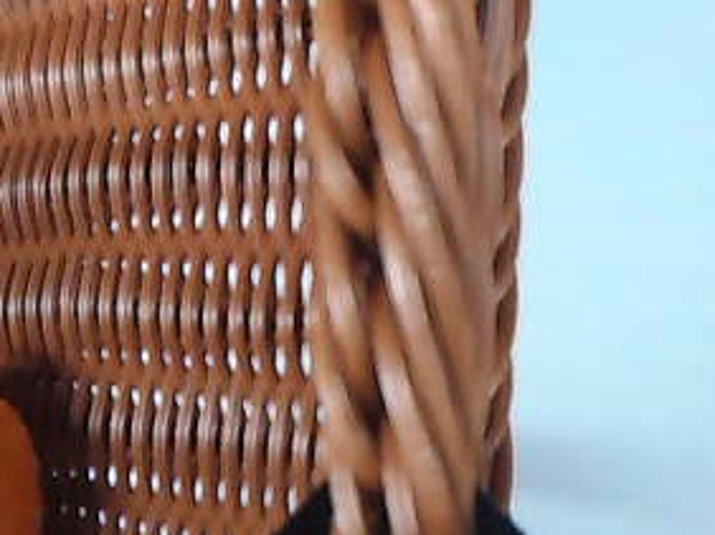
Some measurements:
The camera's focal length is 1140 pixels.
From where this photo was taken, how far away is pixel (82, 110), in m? 0.210 m
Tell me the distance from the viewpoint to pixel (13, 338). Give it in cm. 21.8 cm
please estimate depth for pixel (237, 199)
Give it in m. 0.184 m
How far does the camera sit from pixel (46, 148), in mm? 216 mm
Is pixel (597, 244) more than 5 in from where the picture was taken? yes
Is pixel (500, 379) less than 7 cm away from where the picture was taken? no
